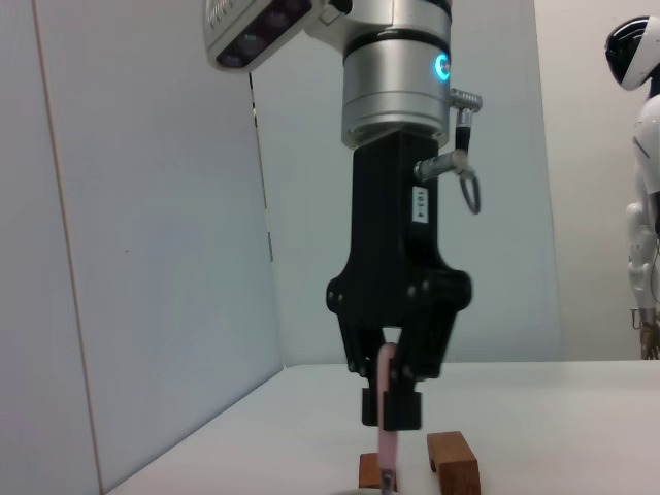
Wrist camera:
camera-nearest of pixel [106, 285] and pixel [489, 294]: pixel [106, 285]
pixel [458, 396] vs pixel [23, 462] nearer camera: pixel [23, 462]
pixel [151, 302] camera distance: 664 millimeters
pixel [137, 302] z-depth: 644 millimeters
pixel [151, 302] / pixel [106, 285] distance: 69 millimeters
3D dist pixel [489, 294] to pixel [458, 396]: 194 millimeters
